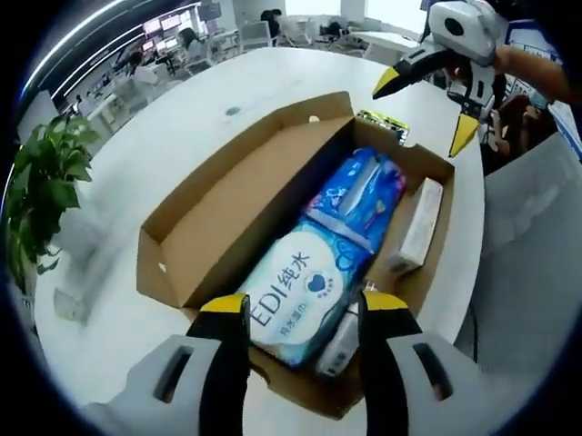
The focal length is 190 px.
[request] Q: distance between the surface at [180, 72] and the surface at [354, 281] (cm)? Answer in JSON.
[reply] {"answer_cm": 298}
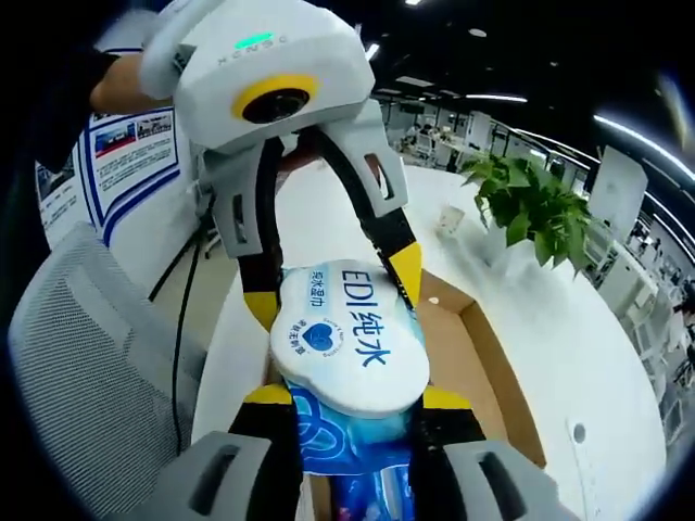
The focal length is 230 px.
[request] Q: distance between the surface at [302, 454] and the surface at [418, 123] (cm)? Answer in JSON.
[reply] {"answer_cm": 673}
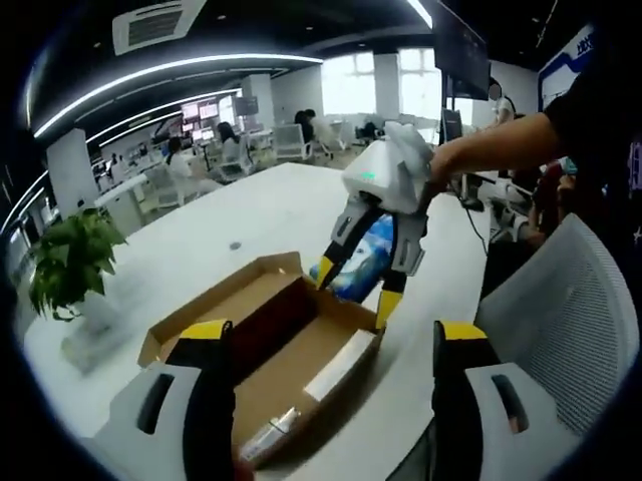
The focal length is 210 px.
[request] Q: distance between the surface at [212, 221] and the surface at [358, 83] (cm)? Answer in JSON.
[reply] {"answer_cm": 540}
